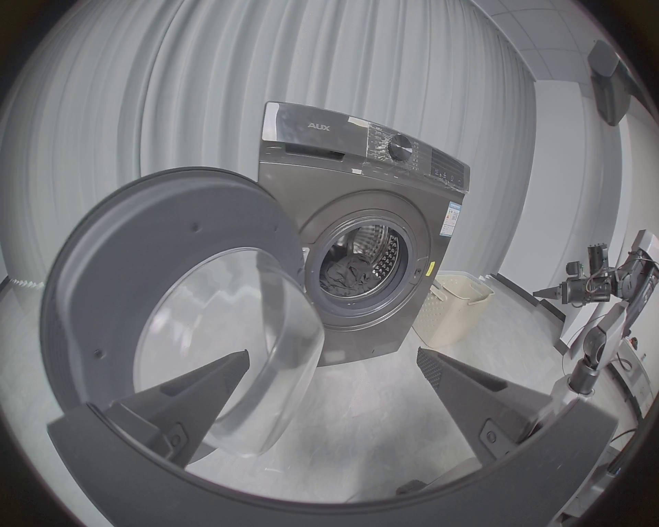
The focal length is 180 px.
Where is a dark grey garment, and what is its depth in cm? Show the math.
Pixel: (348, 277)
Endpoints: (340, 259), (356, 295)
Apparent size = √((356 - 340)² + (295 - 259)²) = 39 px
Actual size ≈ 14.9 cm
Depth = focal length × actual size / apparent size = 180 × 14.9 / 39 = 68.8 cm
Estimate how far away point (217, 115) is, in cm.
55.2
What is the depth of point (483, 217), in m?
1.291
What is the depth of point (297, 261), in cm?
35.4
